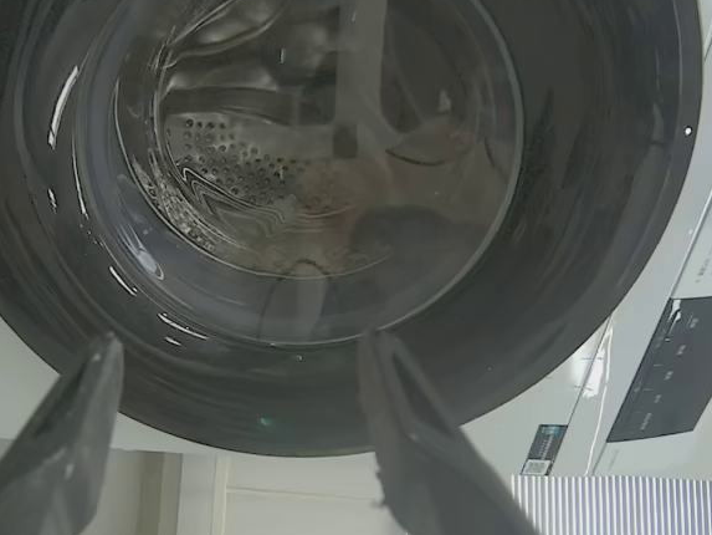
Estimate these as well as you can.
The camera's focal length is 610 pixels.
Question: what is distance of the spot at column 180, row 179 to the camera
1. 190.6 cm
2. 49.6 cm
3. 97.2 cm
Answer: 2.

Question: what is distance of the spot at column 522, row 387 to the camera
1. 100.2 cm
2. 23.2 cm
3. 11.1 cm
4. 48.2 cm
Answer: 4.

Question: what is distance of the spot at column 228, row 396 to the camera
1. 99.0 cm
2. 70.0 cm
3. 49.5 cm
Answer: 3.

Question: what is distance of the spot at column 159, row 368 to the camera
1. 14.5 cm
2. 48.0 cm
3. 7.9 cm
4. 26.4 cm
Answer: 2.

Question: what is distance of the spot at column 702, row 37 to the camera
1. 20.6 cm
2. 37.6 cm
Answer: 2.

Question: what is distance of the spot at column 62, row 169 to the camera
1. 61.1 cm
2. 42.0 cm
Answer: 2.

